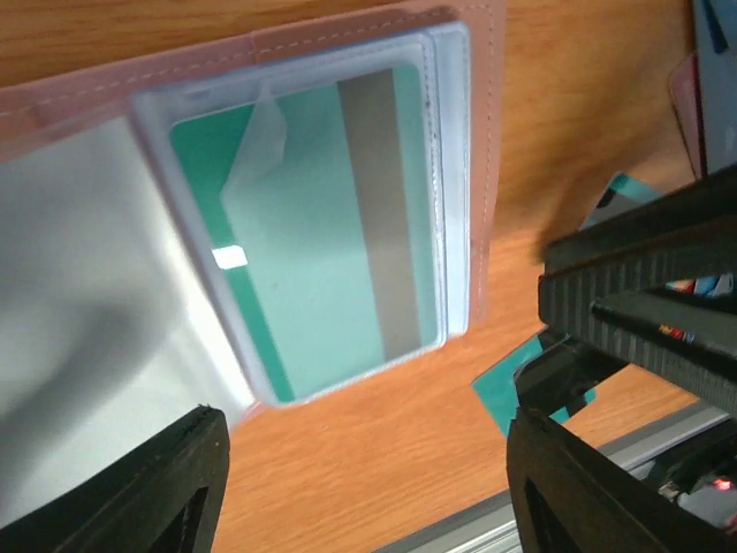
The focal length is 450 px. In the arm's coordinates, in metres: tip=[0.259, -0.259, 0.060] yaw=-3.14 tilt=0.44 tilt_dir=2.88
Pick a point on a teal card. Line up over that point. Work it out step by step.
Teal card: pixel (312, 242)
Spot straight below the gripper: (312, 329)
Gap right in the image ≈ 0.002 m
Gap up in the image ≈ 0.027 m
Image right, in the arm's axes = (cos(yaw), sin(yaw)) = (cos(-3.14), sin(-3.14)) = (-1.000, -0.002)
Image up, in the arm's axes = (-sin(yaw), cos(yaw)) = (0.002, -1.000)
Move = gap right × image right + gap up × image up = 0.002 × (-1.000, -0.002) + 0.027 × (0.002, -1.000) = (-0.002, -0.027) m
Target = tip + move = (0.259, -0.259) + (-0.002, -0.027) = (0.257, -0.286) m
Distance to move = √((-0.002)² + (-0.027)²) = 0.027 m
Already lined up (within 0.02 m)? 0.027 ≥ 0.02, so no
